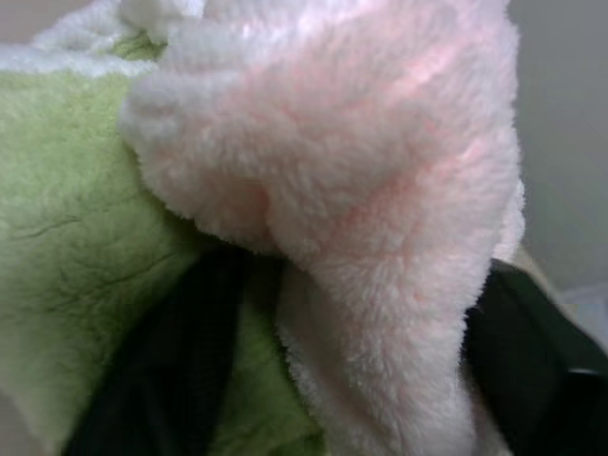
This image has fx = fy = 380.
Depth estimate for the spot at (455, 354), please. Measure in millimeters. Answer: 67 mm.
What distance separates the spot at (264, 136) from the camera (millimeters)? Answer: 57 mm.
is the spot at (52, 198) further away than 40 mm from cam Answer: Yes.
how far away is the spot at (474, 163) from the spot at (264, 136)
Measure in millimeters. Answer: 34 mm.
